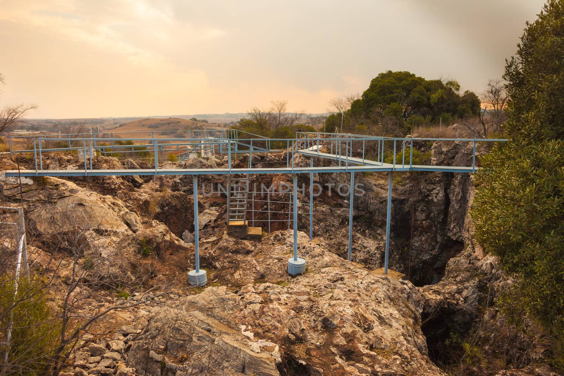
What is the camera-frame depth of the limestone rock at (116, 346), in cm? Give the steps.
Edge pixels: (109, 346), (125, 346)
True size parallel to the image plane ≈ 31.4 cm
Size in pixels = 125 - 109 = 16 px
Focal length ≈ 350 px
Depth = focal length × true size / size in pixels = 350 × 31.4 / 16 = 686.9 cm
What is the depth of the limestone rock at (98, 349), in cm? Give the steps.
Edge pixels: (88, 349), (106, 349)
True size parallel to the image plane ≈ 35.5 cm
Size in pixels = 106 - 88 = 18 px
Depth = focal length × true size / size in pixels = 350 × 35.5 / 18 = 690.3 cm
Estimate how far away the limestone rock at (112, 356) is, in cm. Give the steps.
Edge pixels: (102, 354), (121, 358)
True size parallel to the image plane ≈ 36.3 cm
Size in pixels = √((121 - 102)² + (358 - 354)²) = 19 px
Depth = focal length × true size / size in pixels = 350 × 36.3 / 19 = 668.7 cm
